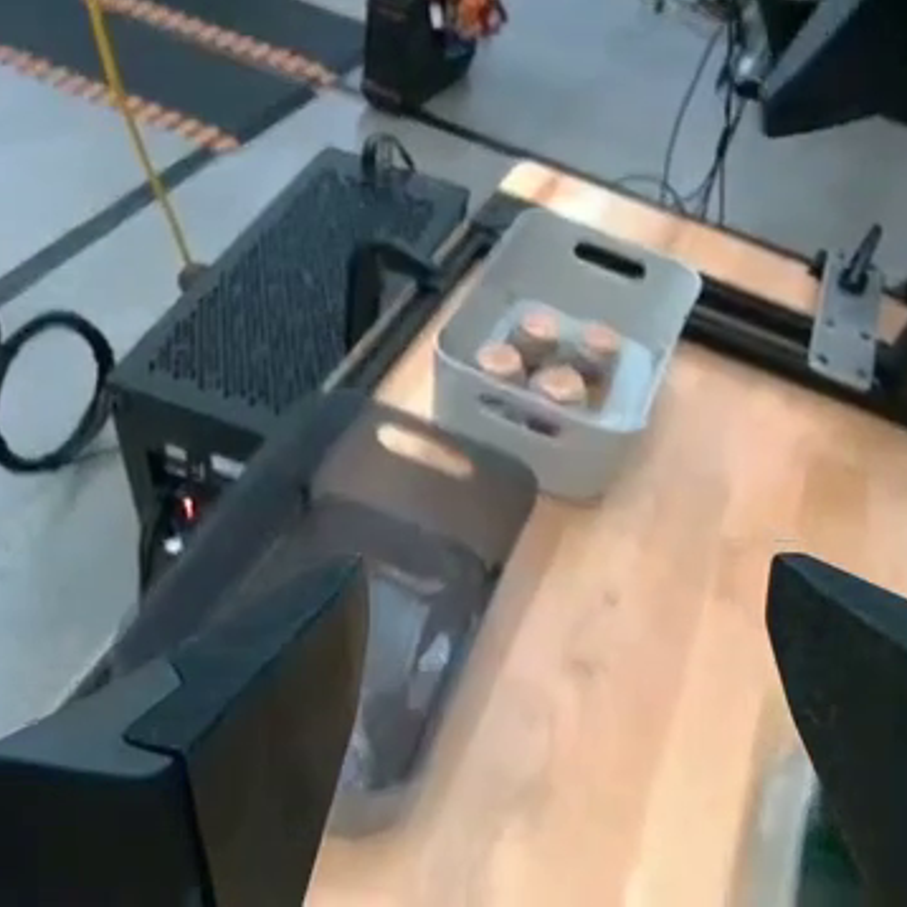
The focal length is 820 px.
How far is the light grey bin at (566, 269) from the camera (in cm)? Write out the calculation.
Physical size ≈ 15.4 cm
Opposite edges: (462, 301), (652, 397)
Size in the image = √((652 − 462)² + (397 − 301)²) = 213 px
Distance = focal length × physical size / size in the image = 820 × 15.4 / 213 = 59.3 cm
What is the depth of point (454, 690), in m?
0.43
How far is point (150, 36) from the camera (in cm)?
260.0
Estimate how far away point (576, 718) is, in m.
0.44
